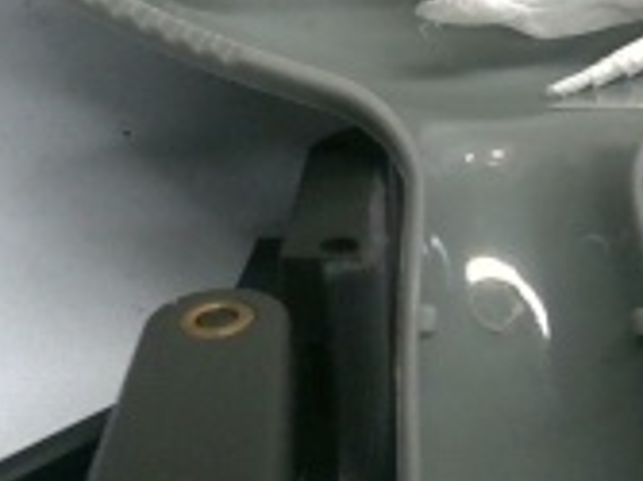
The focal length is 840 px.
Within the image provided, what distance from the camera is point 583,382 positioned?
84 mm

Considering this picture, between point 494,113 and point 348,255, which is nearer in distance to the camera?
point 348,255

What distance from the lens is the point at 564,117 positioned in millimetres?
101

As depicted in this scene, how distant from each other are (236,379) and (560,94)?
65 mm

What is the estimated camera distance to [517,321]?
88 mm

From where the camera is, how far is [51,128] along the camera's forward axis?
0.123 meters

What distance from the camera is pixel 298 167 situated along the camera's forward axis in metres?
0.124

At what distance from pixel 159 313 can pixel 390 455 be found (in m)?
0.027

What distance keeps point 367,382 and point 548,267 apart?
0.026 metres

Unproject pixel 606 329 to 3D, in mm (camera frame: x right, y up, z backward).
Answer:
(31, -10, -87)

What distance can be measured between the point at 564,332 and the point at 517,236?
0.013 m

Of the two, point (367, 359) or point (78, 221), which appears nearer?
point (367, 359)

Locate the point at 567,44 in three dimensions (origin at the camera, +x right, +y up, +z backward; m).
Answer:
(0.036, 0.029, -0.119)

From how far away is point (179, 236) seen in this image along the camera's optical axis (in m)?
0.120

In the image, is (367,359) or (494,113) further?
(494,113)

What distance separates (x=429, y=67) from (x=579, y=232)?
38mm

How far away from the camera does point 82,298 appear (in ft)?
0.378

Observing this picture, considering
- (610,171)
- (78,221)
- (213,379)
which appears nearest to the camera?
(213,379)

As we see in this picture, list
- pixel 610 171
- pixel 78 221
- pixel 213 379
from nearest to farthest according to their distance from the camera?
pixel 213 379, pixel 610 171, pixel 78 221

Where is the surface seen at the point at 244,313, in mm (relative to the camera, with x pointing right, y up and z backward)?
(-7, -7, -78)

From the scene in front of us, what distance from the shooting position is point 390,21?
0.123 metres

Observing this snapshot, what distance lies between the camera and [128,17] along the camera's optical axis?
9.6 cm
